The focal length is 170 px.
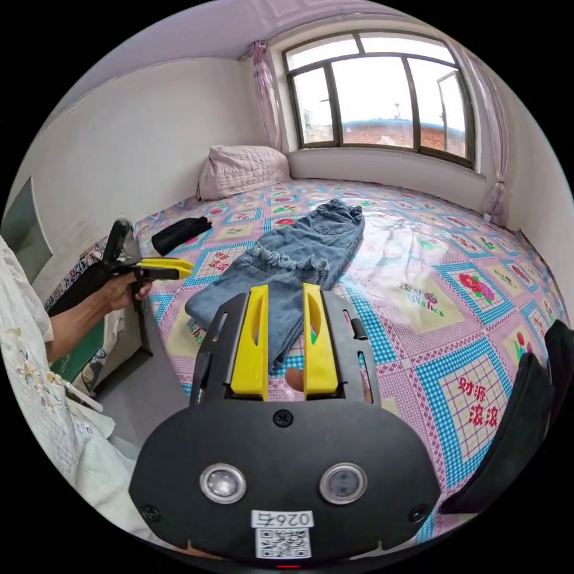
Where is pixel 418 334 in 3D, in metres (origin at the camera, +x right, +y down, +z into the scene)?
(0.279, 0.089, 0.289)

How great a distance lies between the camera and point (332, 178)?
175.6 centimetres

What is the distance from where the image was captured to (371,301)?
378mm

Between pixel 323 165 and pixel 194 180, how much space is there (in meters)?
1.622

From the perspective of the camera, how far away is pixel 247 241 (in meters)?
0.695

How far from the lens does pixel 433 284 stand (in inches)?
15.21

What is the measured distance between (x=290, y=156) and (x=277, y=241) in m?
2.015

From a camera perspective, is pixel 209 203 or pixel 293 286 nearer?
pixel 293 286

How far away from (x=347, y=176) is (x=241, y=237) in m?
1.703

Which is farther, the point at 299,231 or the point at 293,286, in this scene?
the point at 299,231

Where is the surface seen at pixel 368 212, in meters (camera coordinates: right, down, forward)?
(0.453, -0.451, 0.830)

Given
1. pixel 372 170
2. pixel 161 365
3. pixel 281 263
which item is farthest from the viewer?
pixel 372 170

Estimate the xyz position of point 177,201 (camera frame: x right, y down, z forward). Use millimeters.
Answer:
(-1377, -1145, 1681)

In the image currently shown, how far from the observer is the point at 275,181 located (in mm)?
1855

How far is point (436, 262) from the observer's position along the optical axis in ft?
1.502

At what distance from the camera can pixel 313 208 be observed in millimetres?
921

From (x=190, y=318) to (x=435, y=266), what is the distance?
30.97 inches

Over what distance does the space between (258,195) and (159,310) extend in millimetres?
1385

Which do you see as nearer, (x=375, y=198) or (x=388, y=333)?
(x=388, y=333)

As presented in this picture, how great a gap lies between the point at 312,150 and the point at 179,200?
5.820ft

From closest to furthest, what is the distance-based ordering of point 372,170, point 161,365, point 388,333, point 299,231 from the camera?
point 388,333 → point 299,231 → point 161,365 → point 372,170

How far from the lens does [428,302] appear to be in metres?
0.343

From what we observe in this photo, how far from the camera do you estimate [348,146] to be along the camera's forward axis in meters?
1.499
